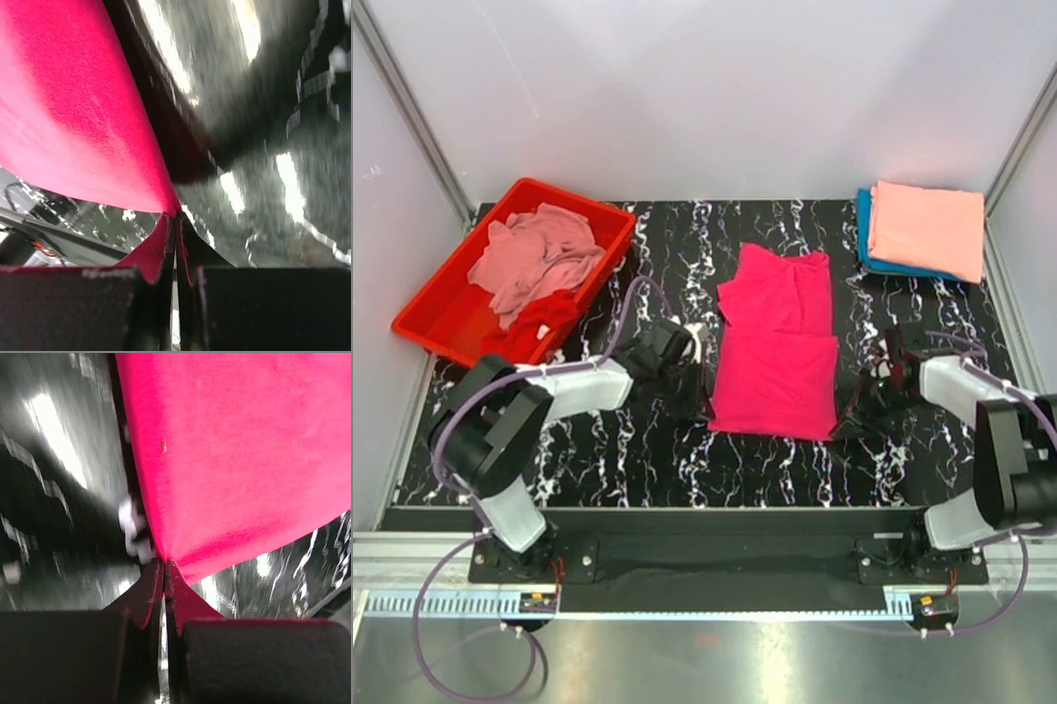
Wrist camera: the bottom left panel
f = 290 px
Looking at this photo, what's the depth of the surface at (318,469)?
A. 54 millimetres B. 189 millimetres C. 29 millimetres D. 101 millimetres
B
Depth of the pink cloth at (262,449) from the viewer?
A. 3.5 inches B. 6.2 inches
B
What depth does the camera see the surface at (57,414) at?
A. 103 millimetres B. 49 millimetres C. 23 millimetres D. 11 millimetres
A
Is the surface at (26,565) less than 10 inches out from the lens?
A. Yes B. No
A
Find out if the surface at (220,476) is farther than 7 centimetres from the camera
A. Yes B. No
A
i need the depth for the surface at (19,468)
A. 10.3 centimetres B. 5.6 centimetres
A
